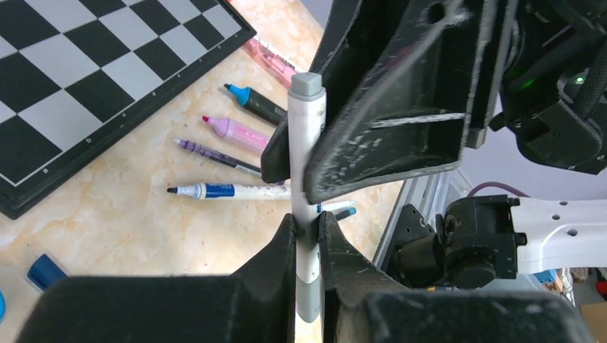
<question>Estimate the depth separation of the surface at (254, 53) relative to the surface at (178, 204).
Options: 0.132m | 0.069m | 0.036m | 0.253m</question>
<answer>0.132m</answer>
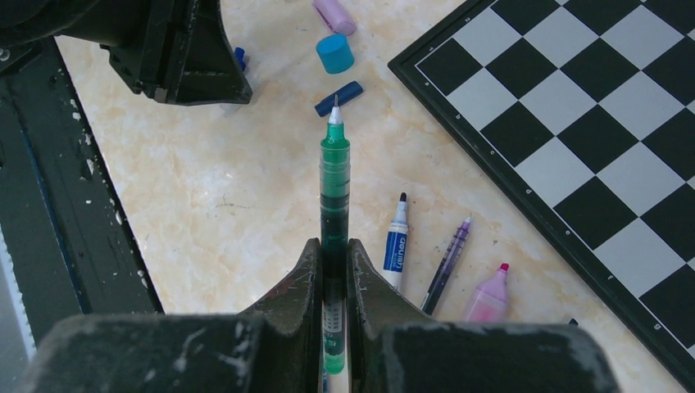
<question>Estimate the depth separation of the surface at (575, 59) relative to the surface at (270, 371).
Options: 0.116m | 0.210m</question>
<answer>0.210m</answer>
